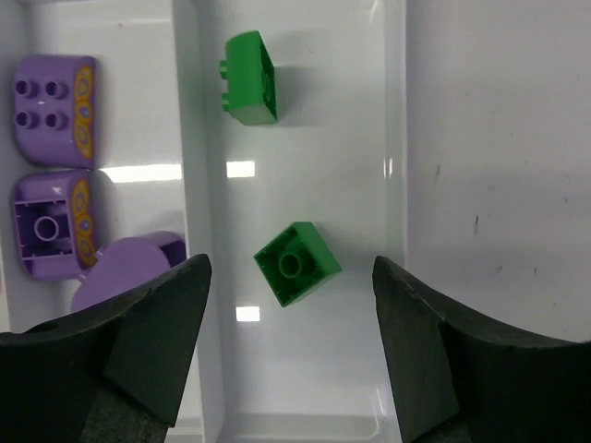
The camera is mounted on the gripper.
### Which lies at the greater depth: the point at x=144, y=381 or the point at x=235, y=193?
The point at x=235, y=193.

### The point at x=161, y=212 — depth? Answer in m.
Around 0.211 m.

### Could you estimate how far the purple bricks at x=54, y=176 is from the camera? Answer in m.
Around 0.194 m.

